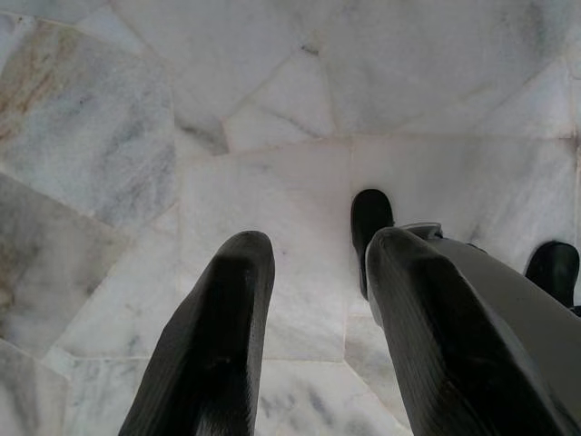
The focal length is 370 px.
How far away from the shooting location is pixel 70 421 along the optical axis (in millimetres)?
765

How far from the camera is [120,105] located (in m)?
0.70

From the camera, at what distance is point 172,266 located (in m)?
0.71

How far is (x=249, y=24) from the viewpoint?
66.2 centimetres

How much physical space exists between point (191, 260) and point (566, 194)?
67.1 centimetres

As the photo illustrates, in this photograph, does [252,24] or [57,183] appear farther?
[57,183]

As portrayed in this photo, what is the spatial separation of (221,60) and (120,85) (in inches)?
8.11

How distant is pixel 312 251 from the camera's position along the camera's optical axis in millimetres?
672

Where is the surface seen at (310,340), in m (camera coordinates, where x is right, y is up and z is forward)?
(0.032, -0.227, 0.684)

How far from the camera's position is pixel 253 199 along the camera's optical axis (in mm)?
680

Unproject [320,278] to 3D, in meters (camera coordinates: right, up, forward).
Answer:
(0.050, -0.111, 0.674)

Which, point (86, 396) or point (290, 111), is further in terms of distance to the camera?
point (86, 396)

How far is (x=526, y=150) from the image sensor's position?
620 mm

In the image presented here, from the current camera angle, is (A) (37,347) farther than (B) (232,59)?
Yes

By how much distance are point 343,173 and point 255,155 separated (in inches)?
6.41

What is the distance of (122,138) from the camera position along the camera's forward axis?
0.71m

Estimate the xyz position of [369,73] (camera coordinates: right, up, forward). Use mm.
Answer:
(133, 252, 642)

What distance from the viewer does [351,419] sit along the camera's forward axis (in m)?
0.68

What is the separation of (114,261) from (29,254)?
19.0cm

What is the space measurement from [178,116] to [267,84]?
0.583ft

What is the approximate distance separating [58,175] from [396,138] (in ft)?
2.15
